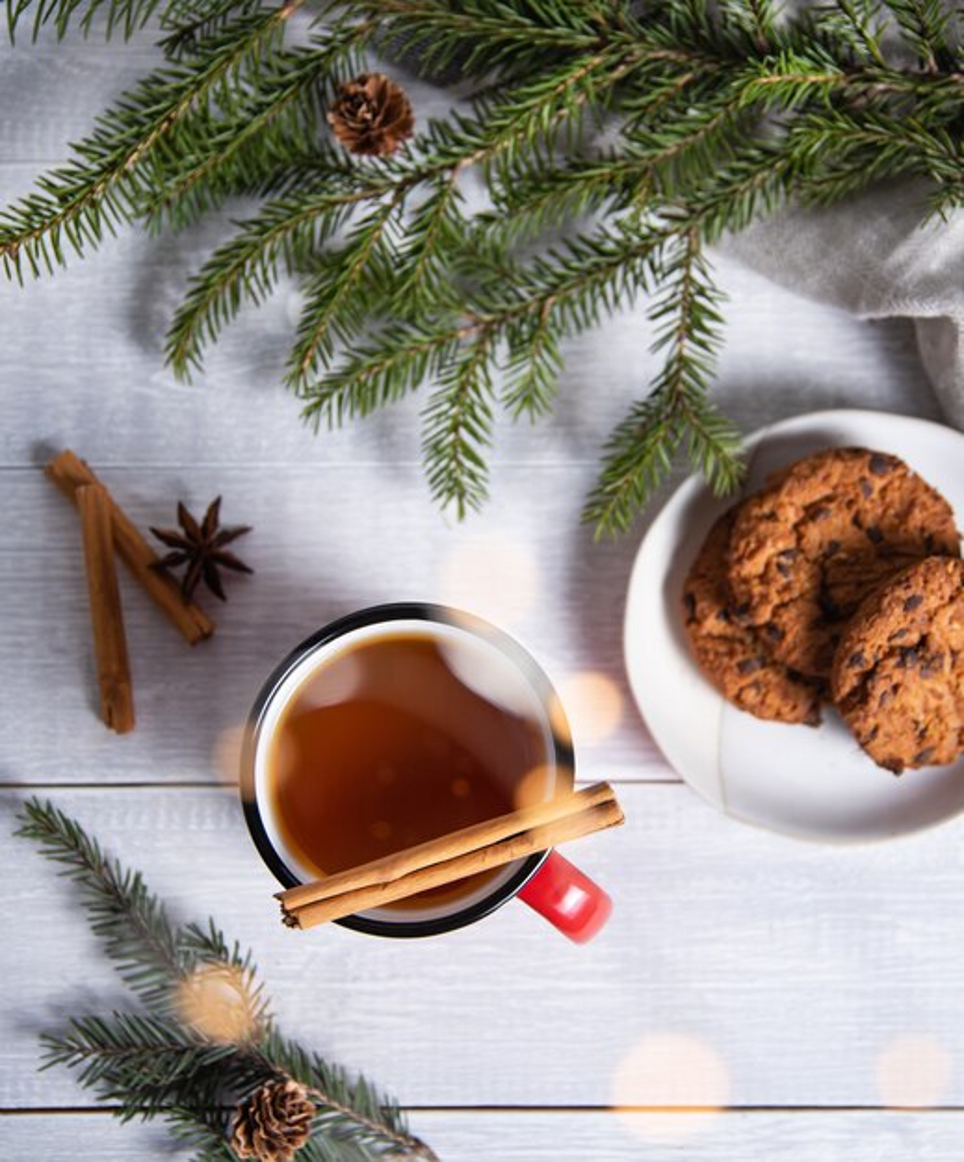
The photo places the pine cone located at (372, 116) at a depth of 47cm.
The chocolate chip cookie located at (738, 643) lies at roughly 49cm from the camera.
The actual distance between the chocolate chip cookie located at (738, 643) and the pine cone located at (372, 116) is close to 17cm.
